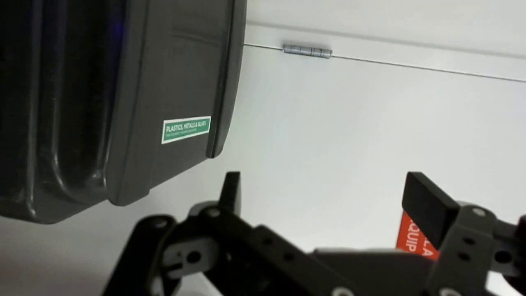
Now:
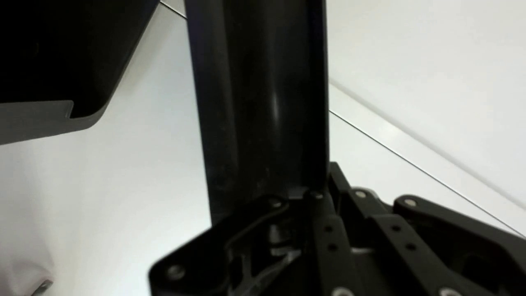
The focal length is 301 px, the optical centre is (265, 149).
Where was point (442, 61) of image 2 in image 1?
out of view
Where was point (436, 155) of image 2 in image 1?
[503, 51]
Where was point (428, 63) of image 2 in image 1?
out of view
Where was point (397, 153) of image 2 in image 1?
[465, 66]
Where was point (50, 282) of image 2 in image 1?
out of view
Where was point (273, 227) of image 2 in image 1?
on the gripper
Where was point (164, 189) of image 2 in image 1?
[272, 183]
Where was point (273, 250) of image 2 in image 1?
on the gripper
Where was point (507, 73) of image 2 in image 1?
out of view
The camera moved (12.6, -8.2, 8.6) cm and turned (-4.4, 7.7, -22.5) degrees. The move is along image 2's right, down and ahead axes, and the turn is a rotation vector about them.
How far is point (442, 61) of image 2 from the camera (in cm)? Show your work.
In image 1: out of view, so can't triangulate
Depth ≈ 60.8 cm
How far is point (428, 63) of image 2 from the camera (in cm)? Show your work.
In image 1: out of view, so can't triangulate
Depth ≈ 61.2 cm
